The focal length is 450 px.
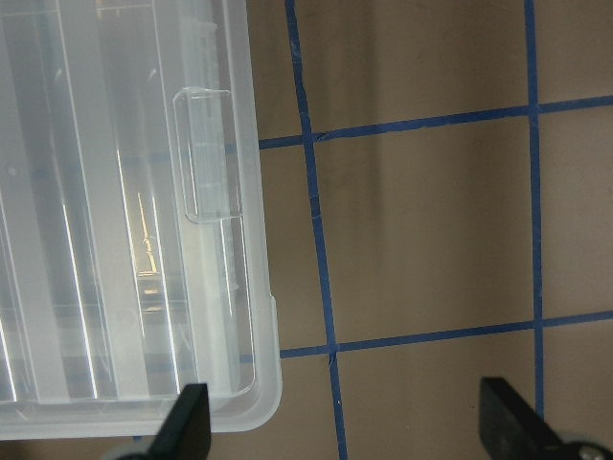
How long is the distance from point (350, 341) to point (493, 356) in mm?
168

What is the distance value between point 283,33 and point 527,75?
0.25m

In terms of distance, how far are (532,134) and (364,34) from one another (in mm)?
204

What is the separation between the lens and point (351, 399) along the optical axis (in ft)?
1.72

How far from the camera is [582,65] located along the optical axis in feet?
1.50

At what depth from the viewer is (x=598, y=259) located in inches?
19.50

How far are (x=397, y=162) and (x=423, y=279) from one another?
0.439 feet

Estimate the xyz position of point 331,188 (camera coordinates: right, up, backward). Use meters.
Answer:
(0.025, 0.045, -0.478)

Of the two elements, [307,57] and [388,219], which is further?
[388,219]

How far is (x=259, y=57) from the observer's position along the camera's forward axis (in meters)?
0.45

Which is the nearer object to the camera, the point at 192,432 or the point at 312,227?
the point at 192,432

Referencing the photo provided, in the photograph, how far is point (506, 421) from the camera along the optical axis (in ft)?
0.41

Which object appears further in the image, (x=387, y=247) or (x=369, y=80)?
(x=387, y=247)

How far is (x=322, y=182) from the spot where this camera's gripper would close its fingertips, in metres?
0.34

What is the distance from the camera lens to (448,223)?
1.596ft

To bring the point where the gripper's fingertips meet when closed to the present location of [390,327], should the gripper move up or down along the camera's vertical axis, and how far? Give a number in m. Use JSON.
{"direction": "down", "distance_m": 0.053}

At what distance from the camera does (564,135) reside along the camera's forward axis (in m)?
0.47

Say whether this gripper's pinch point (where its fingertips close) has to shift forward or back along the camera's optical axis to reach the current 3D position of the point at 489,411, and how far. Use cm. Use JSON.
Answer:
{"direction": "back", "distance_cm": 2.3}

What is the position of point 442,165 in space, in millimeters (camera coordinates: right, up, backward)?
(143, 69, -475)

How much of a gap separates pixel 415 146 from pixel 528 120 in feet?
0.40

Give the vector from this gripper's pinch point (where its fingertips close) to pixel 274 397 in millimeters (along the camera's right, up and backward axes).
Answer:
(-37, -66, -169)

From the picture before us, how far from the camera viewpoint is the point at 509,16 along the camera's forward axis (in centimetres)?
44.7

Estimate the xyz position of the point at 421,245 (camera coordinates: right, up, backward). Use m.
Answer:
(0.125, -0.017, -0.491)

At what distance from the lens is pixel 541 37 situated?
451 millimetres

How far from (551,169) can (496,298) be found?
15.3 centimetres
